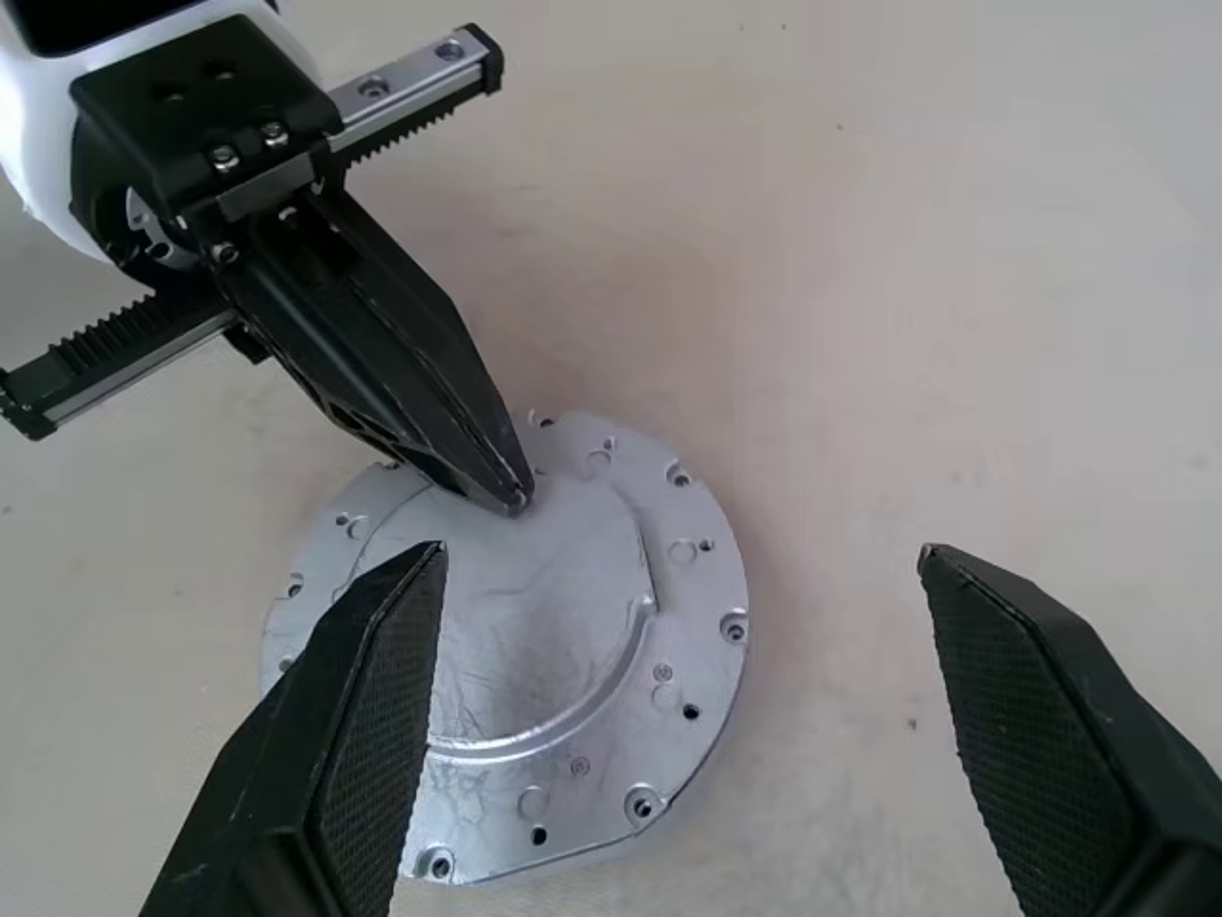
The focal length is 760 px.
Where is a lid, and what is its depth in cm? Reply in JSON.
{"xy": [552, 639], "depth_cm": 13.7}
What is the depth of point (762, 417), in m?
0.201
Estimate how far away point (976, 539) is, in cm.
17.3
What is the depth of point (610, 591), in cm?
14.0
